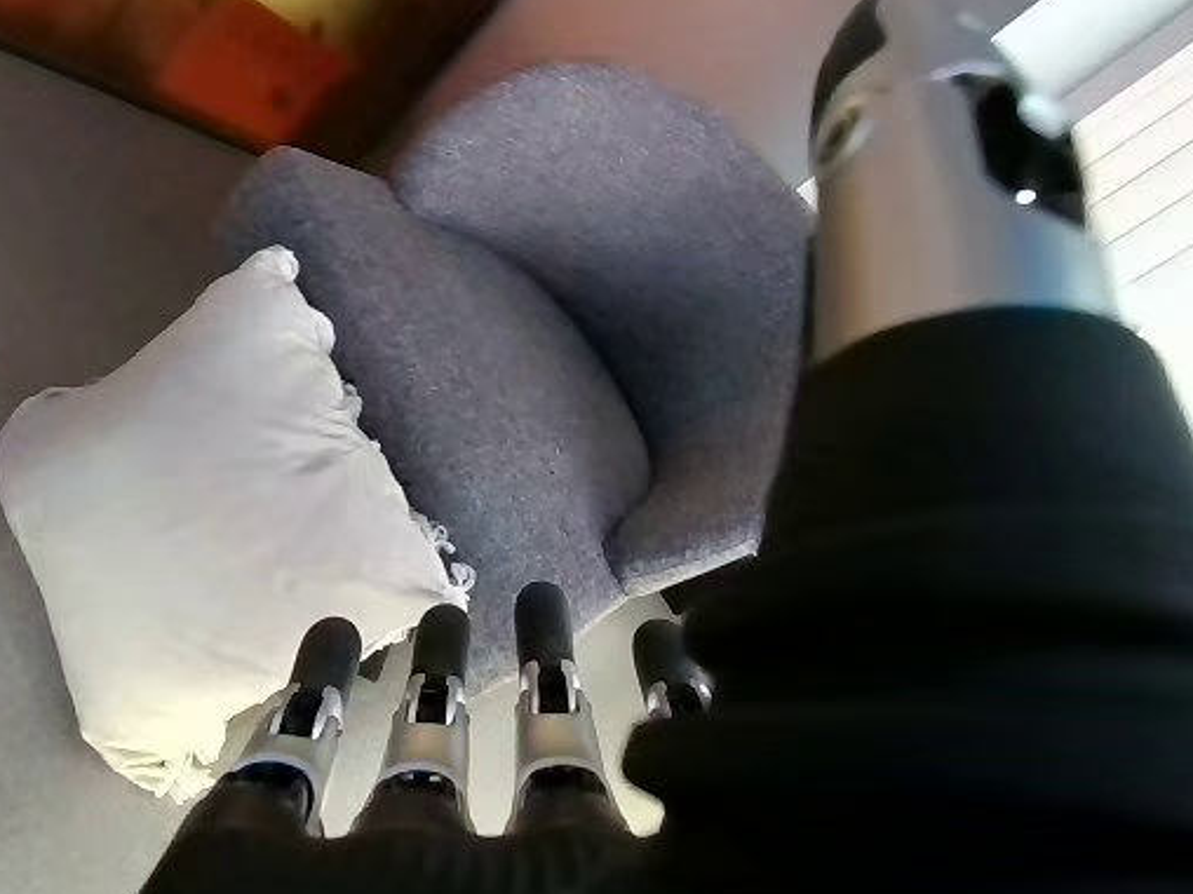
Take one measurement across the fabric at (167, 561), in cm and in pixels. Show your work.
Physical size ≈ 30.7 cm
Endpoints: (54, 634), (362, 436)
Apparent size = √((362 - 54)² + (634 - 436)²) = 366 px
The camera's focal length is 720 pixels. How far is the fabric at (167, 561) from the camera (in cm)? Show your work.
Distance = focal length · physical size / apparent size = 720 · 30.7 / 366 = 60.4 cm
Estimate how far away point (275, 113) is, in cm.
136.0
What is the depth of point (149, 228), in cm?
102.9
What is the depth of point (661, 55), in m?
1.204
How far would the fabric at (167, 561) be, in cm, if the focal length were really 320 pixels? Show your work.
Distance = focal length · physical size / apparent size = 320 · 30.7 / 366 = 26.8 cm
